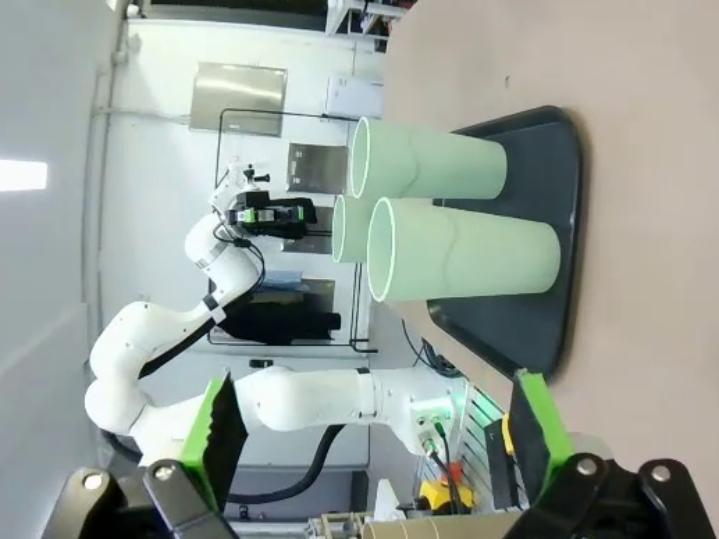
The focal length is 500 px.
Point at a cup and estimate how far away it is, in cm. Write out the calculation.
Location: (427, 250)
Edges: (463, 211), (463, 296)
Size in the image = 296 - 211 = 85 px
Physical size ≈ 7.0 cm
Distance = focal length * physical size / size in the image = 500 * 7.0 / 85 = 41.2 cm
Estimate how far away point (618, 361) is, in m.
0.34
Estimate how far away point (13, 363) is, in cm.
267.9
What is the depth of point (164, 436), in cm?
84.2
